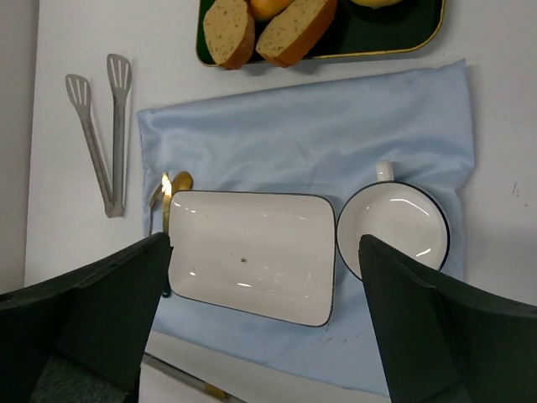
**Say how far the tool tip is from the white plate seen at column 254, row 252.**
Around 29.0cm

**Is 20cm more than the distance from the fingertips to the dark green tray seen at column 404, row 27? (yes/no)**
No

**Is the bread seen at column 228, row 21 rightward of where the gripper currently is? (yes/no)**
No

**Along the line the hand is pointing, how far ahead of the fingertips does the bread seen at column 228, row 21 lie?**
Around 34.9cm

